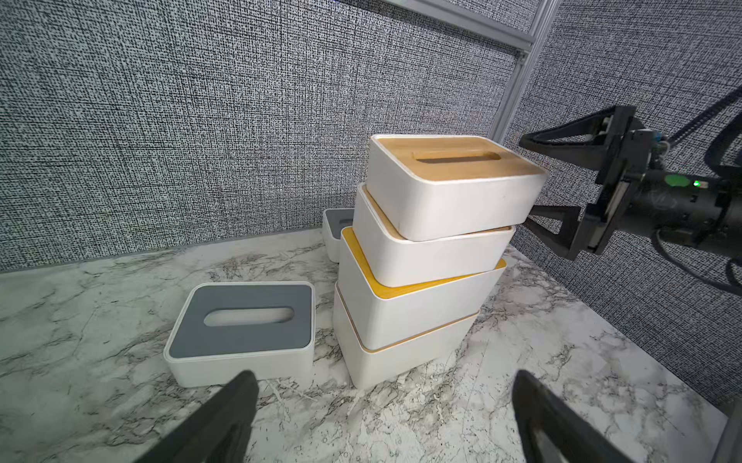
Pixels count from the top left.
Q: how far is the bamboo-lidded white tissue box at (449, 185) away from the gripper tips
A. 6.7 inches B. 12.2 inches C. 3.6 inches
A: A
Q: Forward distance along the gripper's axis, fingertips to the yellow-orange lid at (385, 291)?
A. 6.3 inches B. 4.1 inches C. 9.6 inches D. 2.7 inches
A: A
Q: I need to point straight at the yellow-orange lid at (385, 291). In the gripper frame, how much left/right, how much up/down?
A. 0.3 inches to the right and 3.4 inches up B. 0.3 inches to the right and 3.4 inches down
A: B
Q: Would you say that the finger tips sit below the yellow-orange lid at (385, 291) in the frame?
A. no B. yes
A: B
